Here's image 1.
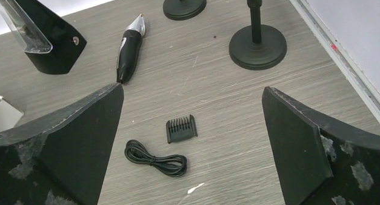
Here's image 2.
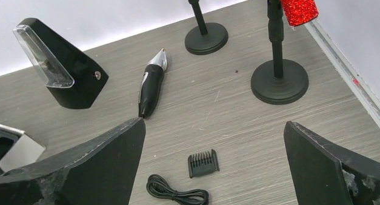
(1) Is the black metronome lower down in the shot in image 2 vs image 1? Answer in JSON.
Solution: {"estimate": "yes"}
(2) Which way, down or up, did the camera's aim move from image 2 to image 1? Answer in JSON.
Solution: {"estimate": "down"}
